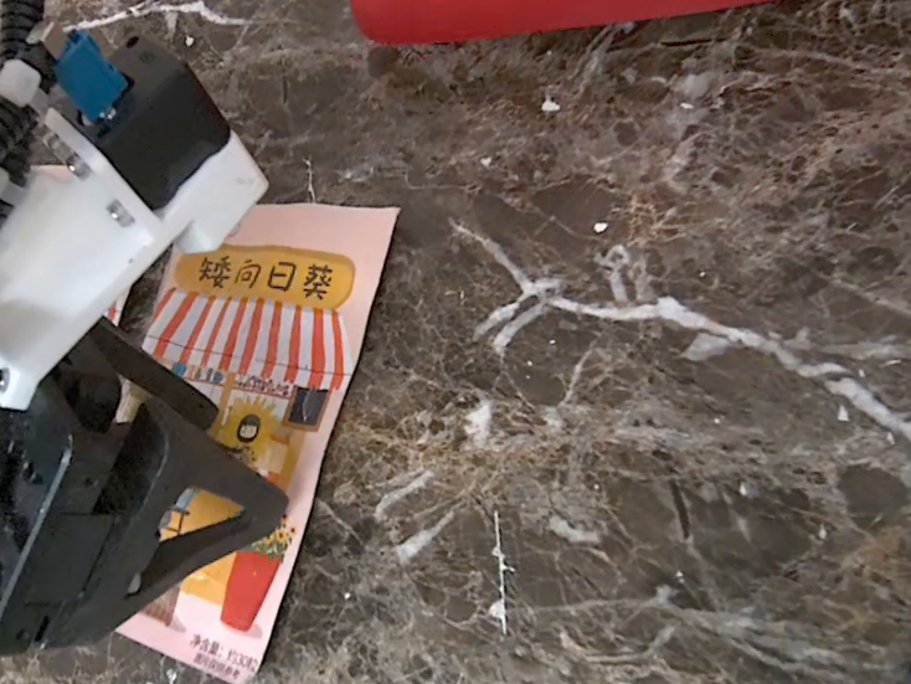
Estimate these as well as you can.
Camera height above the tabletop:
10.2 inches.
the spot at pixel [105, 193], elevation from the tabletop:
4.9 inches.
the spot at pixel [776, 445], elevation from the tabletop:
0.0 inches.
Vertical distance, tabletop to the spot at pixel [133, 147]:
5.1 inches.
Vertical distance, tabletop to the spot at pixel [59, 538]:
4.0 inches.
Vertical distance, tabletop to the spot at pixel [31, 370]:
4.7 inches.
